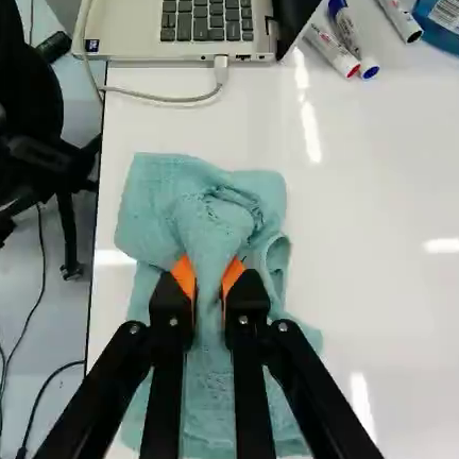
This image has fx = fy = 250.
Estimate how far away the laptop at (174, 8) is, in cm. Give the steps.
True size ≈ 24.4 cm
Edge pixels: (82, 8), (316, 8)
Size in the image = 316 - 82 = 234 px
Depth = focal length · true size / size in the image = 250 · 24.4 / 234 = 26.1 cm
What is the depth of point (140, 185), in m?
0.196
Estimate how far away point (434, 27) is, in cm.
27.6
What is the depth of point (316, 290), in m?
0.208
